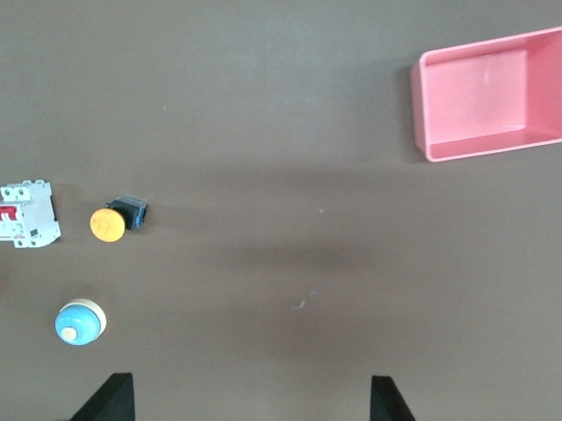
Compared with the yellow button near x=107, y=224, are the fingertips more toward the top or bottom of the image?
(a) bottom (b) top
a
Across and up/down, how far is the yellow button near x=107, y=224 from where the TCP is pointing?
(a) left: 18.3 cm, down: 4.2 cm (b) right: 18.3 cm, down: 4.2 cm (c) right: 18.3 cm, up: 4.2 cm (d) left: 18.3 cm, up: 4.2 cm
d
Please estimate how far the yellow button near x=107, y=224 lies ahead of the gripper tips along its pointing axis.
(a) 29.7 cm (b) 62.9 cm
a
